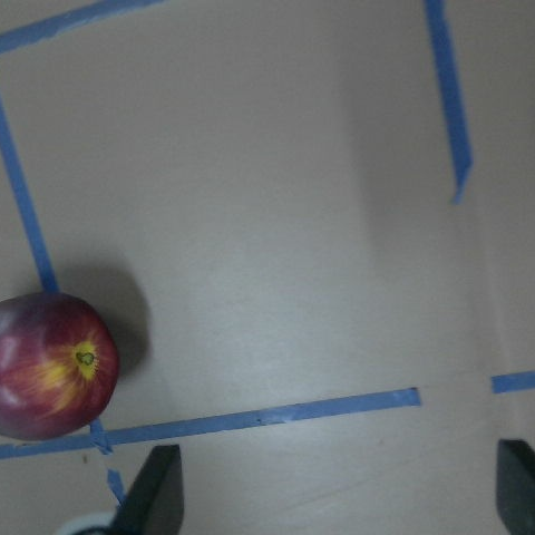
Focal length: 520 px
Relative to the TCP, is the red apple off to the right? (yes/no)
No
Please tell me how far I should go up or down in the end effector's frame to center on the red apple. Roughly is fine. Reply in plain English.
Jog 1 mm up.
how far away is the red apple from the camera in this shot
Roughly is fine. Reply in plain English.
Somewhere near 245 mm.
